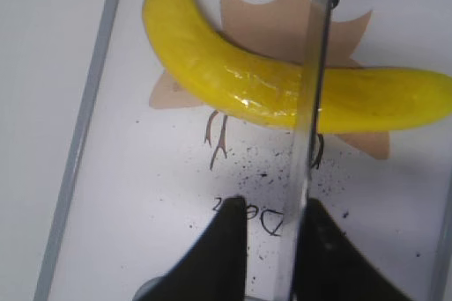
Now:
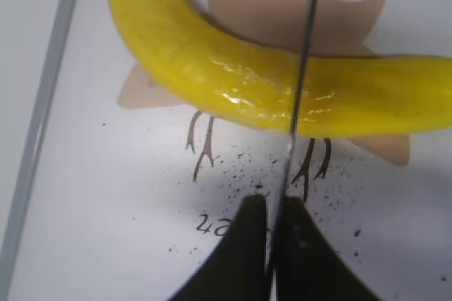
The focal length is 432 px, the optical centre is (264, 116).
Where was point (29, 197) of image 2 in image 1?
[72, 182]
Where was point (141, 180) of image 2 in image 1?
[165, 169]
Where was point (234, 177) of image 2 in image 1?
[244, 167]
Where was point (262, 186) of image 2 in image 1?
[266, 174]
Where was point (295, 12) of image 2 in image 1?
[294, 30]
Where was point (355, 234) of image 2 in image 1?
[343, 216]
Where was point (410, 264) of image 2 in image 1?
[390, 241]
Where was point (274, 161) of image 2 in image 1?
[276, 154]
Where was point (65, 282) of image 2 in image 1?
[101, 253]
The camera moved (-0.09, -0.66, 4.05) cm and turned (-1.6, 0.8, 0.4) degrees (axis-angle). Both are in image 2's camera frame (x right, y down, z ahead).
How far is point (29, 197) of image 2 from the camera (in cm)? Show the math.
In image 1: (72, 182)
Lens distortion: small
Corrected for the turn = (72, 182) rotated by (1.6, -0.8, -0.4) degrees = (66, 171)
Disparity in x = 66 - 29 = 37 px
Pixels from centre = 66 - 264 = -198 px
Depth = (focal length * move right - pixels from centre * move ahead) / disparity = (432 * (-0.09) - (-198) * 4.05) / 37 = (-38.88 - (-801.9)) / 37 = 763.02 / 37 = 20.6 cm
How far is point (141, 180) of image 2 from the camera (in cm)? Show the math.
In image 1: (165, 169)
Lens distortion: small
Corrected for the turn = (165, 169) rotated by (1.6, -0.8, -0.4) degrees = (159, 158)
Disparity in y = 158 - 180 = -22 px
Pixels from centre = 158 - 116 = 42 px
Depth = (focal length * move down - pixels from centre * move ahead) / disparity = (432 * (-0.66) - 42 * 4.05) / (-22) = (-285.12 - 170.1) / (-22) = -455.22 / (-22) = 20.7 cm
